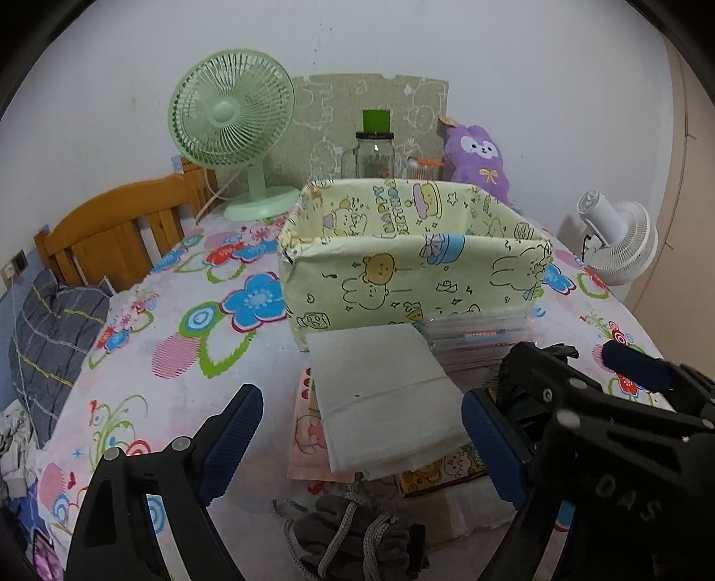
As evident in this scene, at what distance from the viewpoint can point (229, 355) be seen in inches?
8.57

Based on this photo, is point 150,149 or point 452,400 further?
point 150,149

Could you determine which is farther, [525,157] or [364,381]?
[525,157]

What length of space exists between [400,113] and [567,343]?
574 mm

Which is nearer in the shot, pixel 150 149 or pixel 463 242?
pixel 463 242

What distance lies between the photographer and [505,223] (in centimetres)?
21.6

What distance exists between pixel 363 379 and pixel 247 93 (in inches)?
16.68

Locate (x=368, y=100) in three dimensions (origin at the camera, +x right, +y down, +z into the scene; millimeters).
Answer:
(16, -472, 481)

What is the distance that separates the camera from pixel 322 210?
11.28 inches

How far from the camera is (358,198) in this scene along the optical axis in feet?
0.92

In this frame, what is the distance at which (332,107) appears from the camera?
19.20 inches

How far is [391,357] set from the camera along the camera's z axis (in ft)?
0.50

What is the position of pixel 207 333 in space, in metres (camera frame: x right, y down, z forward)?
(-0.149, 0.021, 0.238)

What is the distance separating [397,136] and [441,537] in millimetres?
685

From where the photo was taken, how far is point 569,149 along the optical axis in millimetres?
520

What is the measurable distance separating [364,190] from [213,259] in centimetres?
23.5

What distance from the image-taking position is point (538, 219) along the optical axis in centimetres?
67.7

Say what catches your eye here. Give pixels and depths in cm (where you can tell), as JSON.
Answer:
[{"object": "pale yellow cartoon-print fabric box", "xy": [415, 272], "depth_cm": 17.0}, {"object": "folded white cloth", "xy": [384, 393], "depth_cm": 13.2}, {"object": "green desk fan", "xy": [233, 125], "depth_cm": 31.3}, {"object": "grey plaid pillow", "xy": [48, 330]}, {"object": "wooden headboard", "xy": [111, 236]}, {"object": "glass jar", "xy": [375, 151]}]
